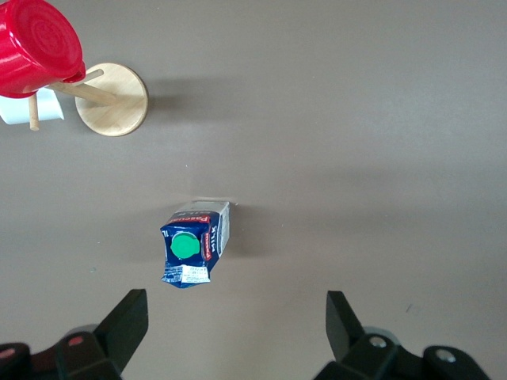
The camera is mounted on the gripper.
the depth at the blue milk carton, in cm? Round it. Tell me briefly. Somewhere near 38 centimeters.
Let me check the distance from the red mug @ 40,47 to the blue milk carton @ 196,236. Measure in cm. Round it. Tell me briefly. roughly 24 centimeters
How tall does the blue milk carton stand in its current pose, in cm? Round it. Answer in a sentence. I'd say 20 centimeters.
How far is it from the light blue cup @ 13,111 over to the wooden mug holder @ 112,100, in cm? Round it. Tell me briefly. About 16 centimeters, straight-line.
